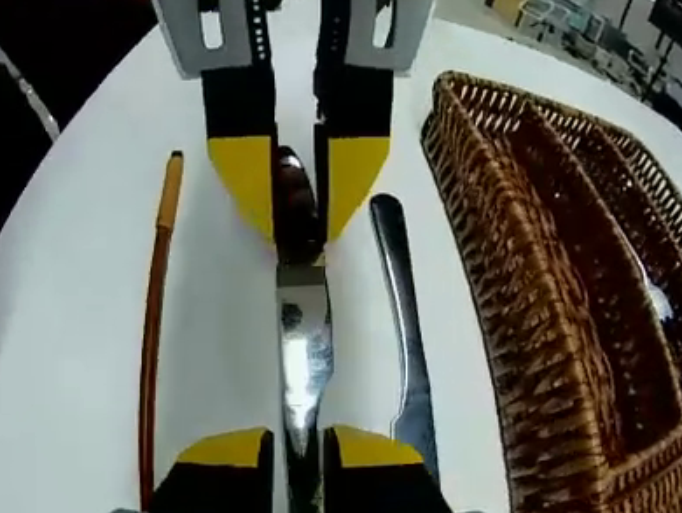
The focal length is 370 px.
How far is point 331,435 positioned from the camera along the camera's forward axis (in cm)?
10.0

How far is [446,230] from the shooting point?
0.211 metres

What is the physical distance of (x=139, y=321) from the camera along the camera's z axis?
0.144 m

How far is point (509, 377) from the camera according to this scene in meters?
0.147

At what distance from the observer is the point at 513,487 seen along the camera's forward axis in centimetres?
12.5

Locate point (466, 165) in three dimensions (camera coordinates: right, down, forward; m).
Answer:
(0.071, -0.051, 0.195)

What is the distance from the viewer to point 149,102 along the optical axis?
0.244 metres

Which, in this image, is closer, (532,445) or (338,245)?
(532,445)

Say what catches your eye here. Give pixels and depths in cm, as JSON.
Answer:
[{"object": "knife", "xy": [305, 356], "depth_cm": 12.3}]

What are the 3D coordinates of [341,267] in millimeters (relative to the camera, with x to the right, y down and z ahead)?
(1, 5, 182)

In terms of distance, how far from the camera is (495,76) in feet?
1.281

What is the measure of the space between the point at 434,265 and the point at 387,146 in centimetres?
9.3

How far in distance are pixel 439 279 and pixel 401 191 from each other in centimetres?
6.3

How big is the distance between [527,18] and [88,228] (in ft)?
14.273

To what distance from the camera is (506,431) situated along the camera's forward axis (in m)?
0.141

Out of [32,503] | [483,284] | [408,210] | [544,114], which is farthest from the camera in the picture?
[544,114]

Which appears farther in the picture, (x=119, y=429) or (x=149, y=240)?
(x=149, y=240)

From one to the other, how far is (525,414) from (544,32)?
173.20 inches
